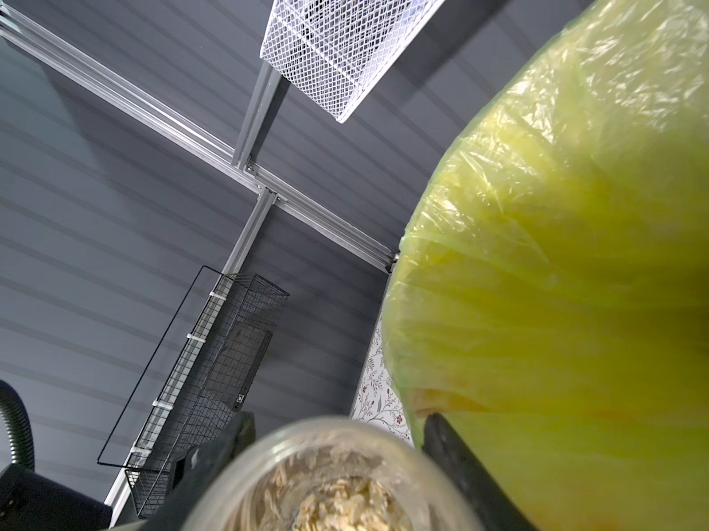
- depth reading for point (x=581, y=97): 17.8cm
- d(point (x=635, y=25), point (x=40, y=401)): 80.0cm
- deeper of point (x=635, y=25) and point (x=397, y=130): Point (x=397, y=130)
